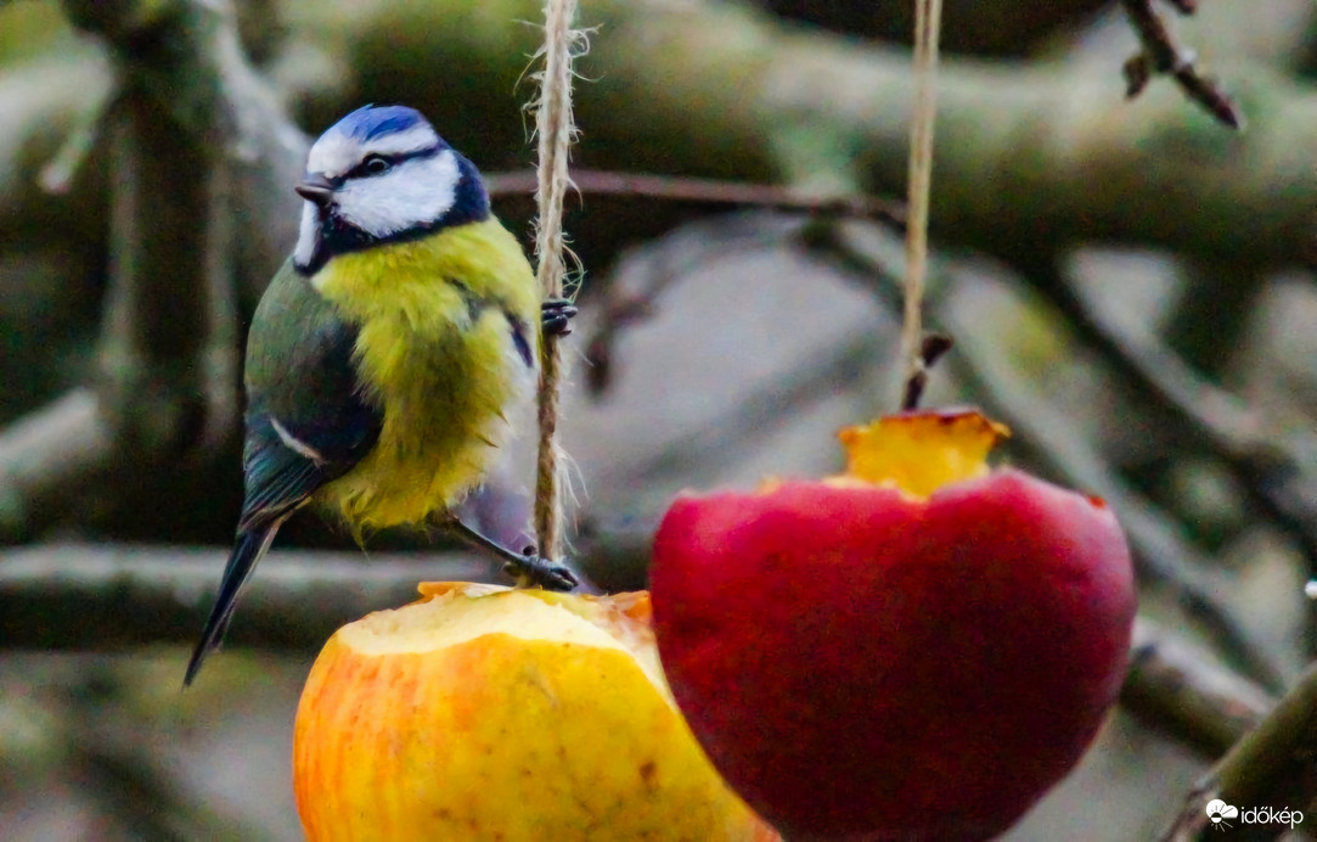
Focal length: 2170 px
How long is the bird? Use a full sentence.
Physically, the bird is about 10.3 cm in length.

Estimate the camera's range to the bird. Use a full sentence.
The distance between the camera and the bird comes out to 36.5 cm.

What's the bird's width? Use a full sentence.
A gripper closing on the bird needs an opening of about 4.7 cm.

